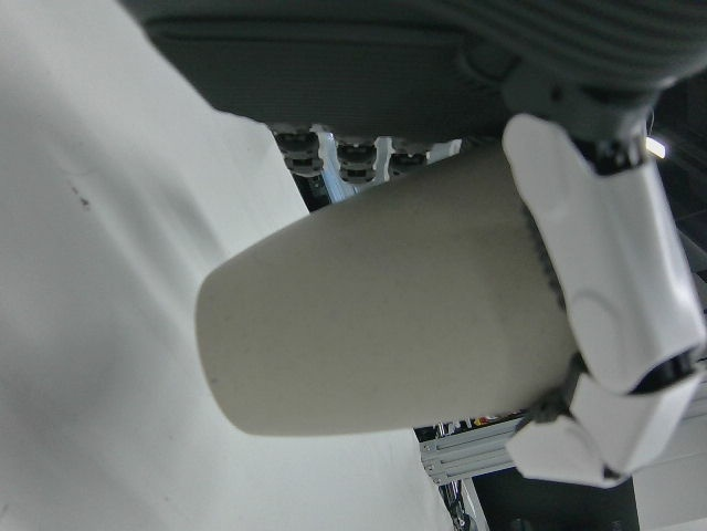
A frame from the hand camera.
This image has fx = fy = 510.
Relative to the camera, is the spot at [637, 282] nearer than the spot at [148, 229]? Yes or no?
yes
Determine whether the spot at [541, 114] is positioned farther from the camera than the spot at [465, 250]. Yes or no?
no
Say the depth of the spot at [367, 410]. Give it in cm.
12.5
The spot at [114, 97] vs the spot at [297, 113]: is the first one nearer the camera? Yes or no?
no
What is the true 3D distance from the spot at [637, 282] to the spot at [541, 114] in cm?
2.8
